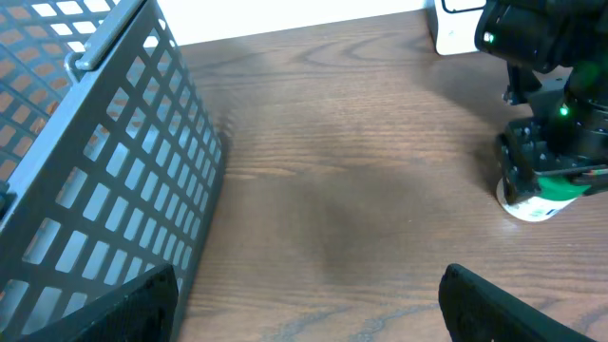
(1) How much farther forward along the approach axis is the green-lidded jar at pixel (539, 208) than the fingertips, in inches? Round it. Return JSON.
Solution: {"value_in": 8}
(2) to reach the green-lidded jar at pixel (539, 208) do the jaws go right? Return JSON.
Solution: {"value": true}
